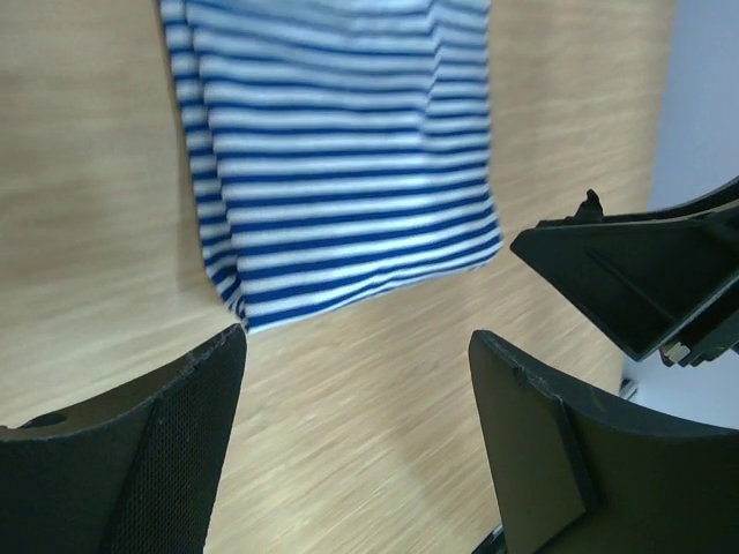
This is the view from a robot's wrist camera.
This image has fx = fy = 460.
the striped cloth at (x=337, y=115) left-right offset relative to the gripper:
Left 0.011 m
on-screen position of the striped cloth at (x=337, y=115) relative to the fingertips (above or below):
Above
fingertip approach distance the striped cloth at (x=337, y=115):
0.109 m
